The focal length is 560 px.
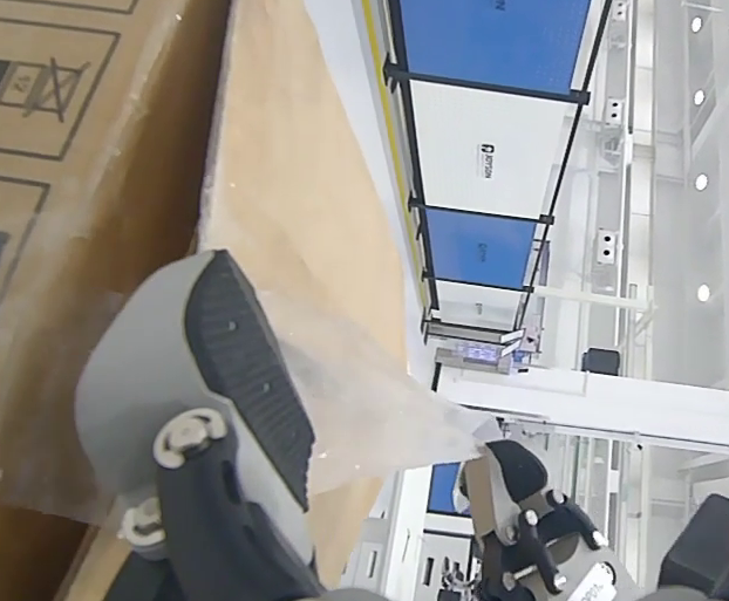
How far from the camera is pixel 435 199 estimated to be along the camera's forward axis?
14.146 feet

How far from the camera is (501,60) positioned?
289.6 centimetres

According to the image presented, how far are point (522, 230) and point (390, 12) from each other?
2.178 metres

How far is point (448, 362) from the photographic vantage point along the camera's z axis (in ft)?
23.933

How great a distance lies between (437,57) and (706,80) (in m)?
7.566

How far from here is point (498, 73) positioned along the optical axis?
117.28 inches

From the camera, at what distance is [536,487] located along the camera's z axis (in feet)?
1.021

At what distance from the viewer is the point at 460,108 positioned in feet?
10.843

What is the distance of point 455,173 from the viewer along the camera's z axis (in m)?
3.938

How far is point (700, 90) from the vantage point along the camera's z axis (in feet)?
26.395

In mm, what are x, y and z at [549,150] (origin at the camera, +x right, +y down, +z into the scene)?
(1166, -974, 3446)

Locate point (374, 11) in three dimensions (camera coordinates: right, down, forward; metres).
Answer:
(0.030, -1.429, 2.757)

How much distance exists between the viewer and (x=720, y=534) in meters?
0.208

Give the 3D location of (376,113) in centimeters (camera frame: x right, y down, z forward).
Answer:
(5.9, -106.0, 320.0)
